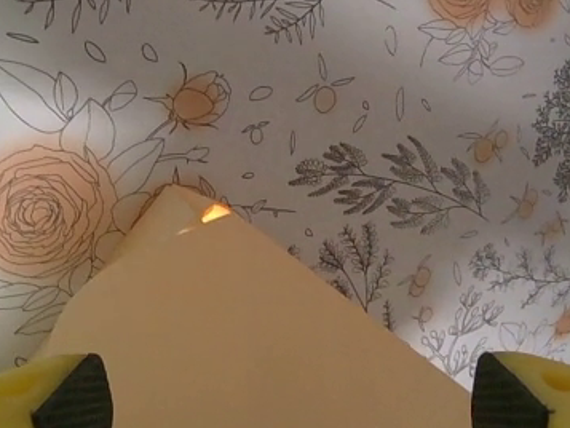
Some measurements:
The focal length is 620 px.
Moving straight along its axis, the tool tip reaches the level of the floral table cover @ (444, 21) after 6.5 in.
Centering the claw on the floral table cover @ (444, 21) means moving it 2.4 in to the right and 0.6 in up.
